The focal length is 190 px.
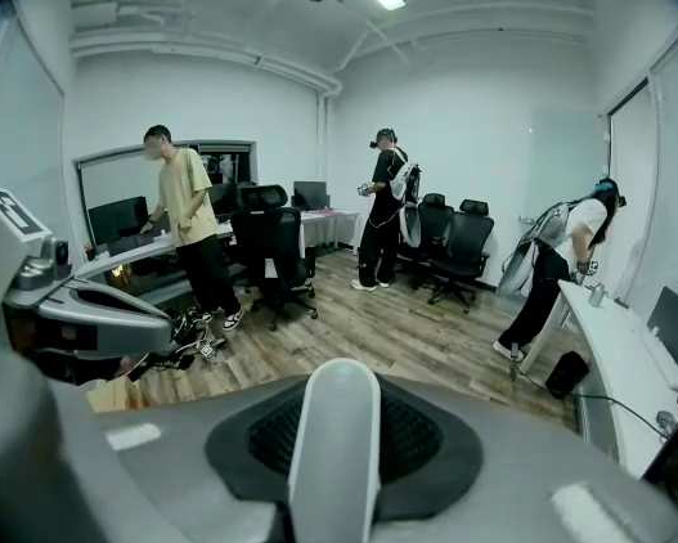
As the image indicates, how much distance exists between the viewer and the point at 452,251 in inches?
89.19

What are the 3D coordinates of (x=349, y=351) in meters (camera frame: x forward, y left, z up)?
(1.415, -0.077, -0.613)

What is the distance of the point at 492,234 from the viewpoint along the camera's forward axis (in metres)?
2.058

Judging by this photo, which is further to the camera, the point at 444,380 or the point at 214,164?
the point at 214,164

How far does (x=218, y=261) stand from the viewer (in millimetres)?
1449

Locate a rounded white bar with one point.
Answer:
(333,462)

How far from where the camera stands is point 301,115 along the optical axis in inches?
105.10

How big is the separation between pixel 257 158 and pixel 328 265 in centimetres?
188.2

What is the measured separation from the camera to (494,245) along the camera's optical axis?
2.060 metres

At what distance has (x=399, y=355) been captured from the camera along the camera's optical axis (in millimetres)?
1371

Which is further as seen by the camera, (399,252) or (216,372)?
(399,252)

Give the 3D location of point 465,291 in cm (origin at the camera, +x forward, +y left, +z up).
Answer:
(222.0, -160.9, -24.3)

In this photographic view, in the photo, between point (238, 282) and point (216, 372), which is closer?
point (216, 372)

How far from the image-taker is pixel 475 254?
6.726ft

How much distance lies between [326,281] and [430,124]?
256.3 centimetres

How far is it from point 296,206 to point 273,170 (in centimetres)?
64.2

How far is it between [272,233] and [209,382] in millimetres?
1121

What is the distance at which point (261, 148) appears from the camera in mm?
2442
